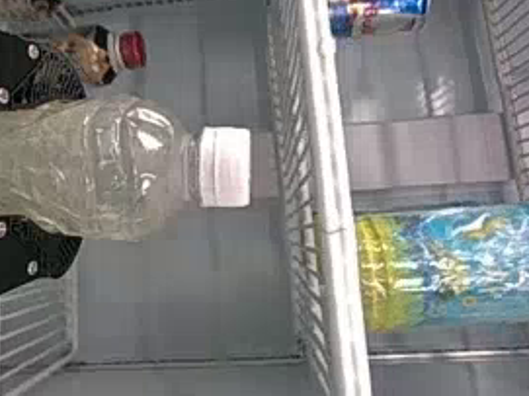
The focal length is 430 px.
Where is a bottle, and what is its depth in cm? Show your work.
Pixel: (92, 166)
Edge pixels: (57, 102), (57, 231)
Apparent size = 231 - 102 = 129 px
True size ~ 4.6 cm
Depth = focal length * true size / apparent size = 430 * 4.6 / 129 = 15.3 cm
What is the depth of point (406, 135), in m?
0.526
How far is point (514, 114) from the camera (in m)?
0.505
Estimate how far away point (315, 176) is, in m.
0.203
